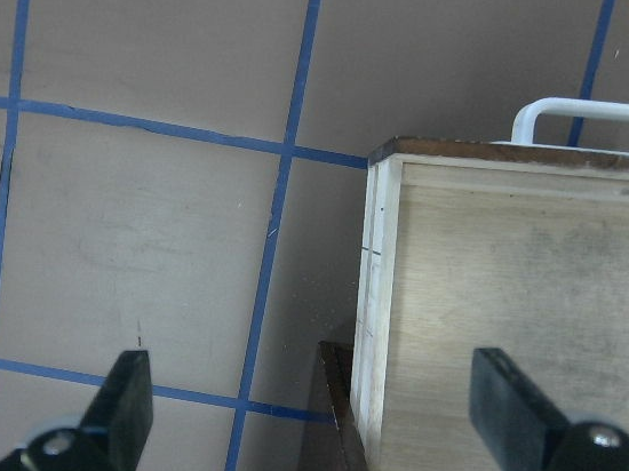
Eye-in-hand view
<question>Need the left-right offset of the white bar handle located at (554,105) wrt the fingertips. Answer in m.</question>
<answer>right 0.173 m</answer>
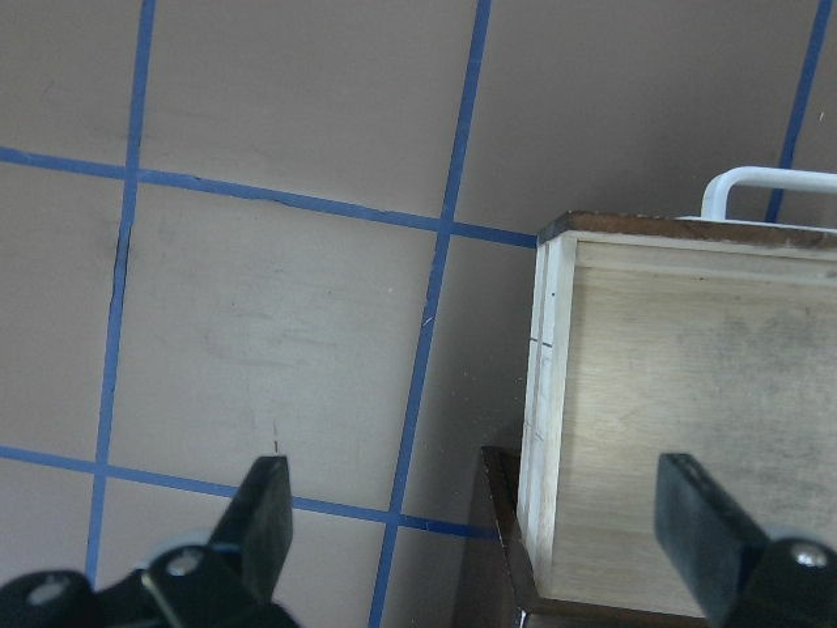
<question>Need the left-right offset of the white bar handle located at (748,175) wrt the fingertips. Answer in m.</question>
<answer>right 0.174 m</answer>
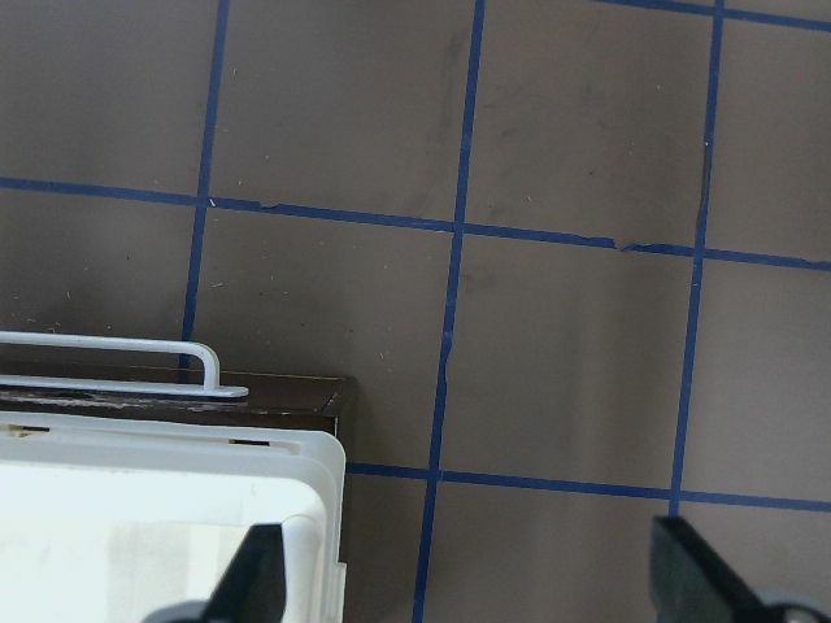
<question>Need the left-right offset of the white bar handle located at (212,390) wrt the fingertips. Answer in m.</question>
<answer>left 0.153 m</answer>
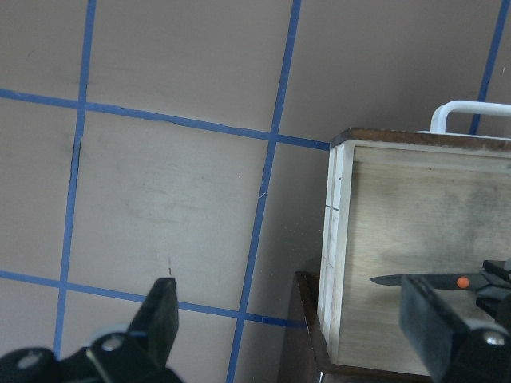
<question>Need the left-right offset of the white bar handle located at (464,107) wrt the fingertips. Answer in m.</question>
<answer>right 0.176 m</answer>
